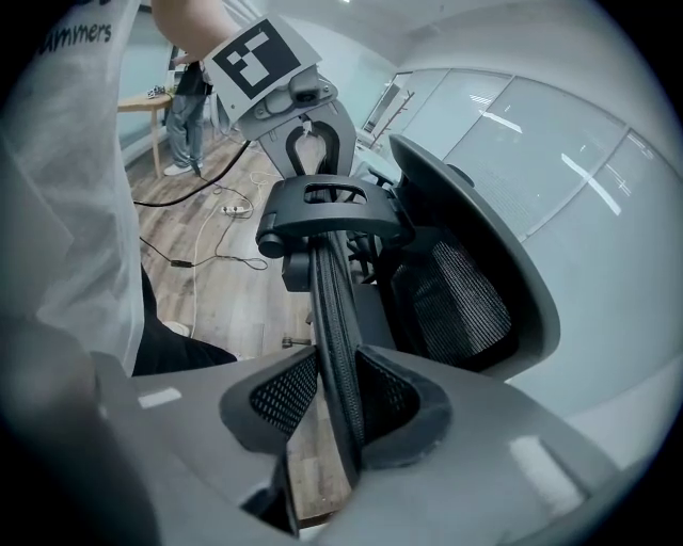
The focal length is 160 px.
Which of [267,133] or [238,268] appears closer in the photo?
[267,133]

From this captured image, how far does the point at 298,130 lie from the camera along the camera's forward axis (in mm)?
143

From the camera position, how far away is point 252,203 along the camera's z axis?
1.507 metres

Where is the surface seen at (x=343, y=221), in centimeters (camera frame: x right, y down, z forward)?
(0.0, -3.7, 11.7)

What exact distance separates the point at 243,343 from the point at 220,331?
171 millimetres

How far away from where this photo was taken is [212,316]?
2.819 feet

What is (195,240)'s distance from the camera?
1022mm

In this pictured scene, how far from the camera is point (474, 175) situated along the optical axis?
3.921ft

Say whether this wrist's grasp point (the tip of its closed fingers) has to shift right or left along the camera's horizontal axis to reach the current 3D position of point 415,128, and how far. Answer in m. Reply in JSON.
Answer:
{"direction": "right", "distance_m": 1.155}

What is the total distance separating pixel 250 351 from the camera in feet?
2.869

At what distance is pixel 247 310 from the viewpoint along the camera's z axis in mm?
993

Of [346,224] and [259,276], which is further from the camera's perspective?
[259,276]

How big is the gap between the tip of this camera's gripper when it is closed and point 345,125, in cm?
21.6

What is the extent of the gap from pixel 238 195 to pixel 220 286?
107.3cm

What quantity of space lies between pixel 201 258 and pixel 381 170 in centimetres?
185.2

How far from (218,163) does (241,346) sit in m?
2.241

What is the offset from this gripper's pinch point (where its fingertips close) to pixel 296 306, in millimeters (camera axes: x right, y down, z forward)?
(-346, 213, 1080)

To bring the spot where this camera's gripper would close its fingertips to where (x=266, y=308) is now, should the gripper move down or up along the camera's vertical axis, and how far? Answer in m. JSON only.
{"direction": "down", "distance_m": 0.211}

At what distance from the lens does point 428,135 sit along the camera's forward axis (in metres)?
1.708

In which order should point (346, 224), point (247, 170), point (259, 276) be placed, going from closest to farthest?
point (346, 224) < point (259, 276) < point (247, 170)

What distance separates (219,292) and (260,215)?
87.9 cm

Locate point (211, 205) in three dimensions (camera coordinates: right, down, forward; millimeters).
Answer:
(-1264, -643, 1246)

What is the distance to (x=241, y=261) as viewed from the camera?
114.8 centimetres

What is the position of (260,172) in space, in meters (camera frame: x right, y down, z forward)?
(-1.108, -1.352, 1.854)

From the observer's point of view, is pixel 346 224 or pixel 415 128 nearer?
pixel 346 224

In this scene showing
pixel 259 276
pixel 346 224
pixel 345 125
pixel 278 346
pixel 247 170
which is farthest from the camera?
pixel 247 170

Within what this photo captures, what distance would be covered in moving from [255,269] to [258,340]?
545 mm
